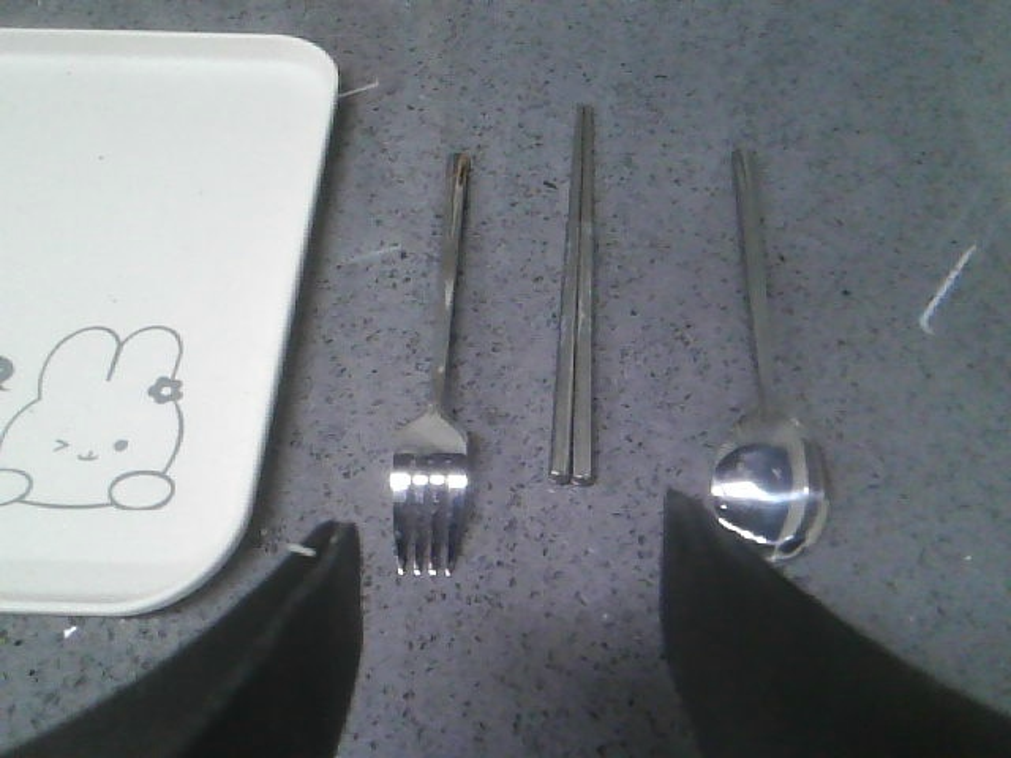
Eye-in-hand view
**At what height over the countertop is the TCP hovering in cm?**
12.2 cm

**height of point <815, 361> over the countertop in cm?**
0.0 cm

